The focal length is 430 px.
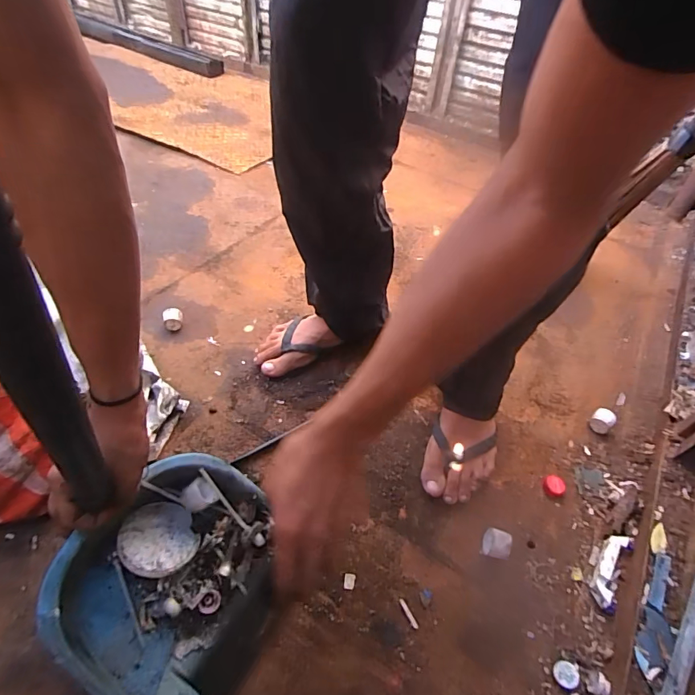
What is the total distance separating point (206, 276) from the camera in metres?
0.92

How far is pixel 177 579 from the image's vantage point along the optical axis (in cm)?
47.3

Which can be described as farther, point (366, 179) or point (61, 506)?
point (366, 179)

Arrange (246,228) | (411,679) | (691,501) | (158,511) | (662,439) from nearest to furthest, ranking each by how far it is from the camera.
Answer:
(411,679) → (158,511) → (691,501) → (662,439) → (246,228)

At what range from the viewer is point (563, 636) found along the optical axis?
19.49 inches

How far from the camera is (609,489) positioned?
0.63m

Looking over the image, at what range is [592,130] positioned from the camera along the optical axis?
215 millimetres

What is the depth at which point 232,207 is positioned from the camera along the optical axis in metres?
1.11

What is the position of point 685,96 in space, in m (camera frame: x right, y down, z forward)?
(0.145, -0.108, 0.186)

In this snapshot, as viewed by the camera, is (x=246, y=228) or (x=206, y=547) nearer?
(x=206, y=547)

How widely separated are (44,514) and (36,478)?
0.06m

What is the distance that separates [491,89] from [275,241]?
0.86 metres

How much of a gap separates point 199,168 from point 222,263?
0.49 meters

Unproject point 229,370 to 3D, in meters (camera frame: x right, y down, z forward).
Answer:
(-0.204, 0.040, 0.749)

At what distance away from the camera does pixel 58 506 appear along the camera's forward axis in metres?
0.40

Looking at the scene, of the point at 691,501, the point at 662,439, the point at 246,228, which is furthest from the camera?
the point at 246,228

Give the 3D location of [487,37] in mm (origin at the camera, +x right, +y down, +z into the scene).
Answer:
(405, -898, 1257)

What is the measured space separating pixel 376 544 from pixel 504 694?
196mm

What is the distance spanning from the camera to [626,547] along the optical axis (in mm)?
558

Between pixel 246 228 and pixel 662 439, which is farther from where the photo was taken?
pixel 246 228

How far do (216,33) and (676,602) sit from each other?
2.17m

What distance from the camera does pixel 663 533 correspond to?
542mm

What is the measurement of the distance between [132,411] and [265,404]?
0.31 meters
